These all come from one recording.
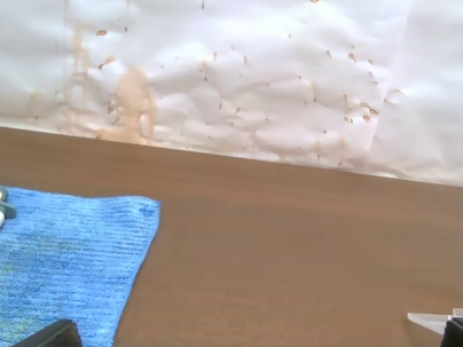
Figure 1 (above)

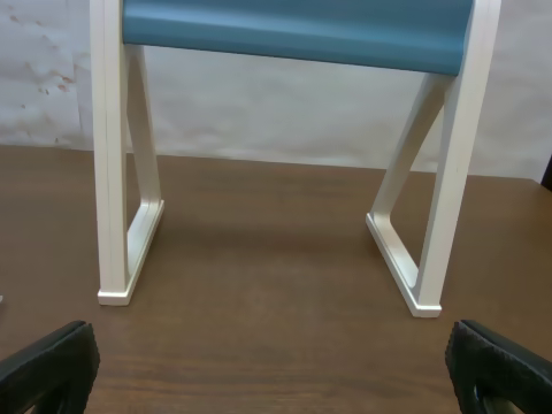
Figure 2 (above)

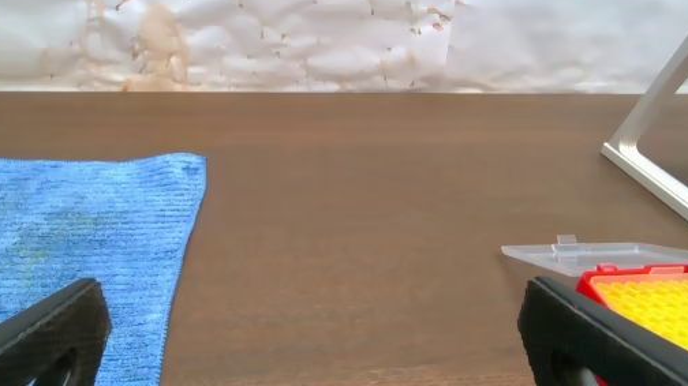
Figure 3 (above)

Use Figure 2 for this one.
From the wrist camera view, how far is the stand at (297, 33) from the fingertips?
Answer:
23.8 cm.
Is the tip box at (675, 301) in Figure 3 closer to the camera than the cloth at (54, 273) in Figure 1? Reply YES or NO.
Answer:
YES.
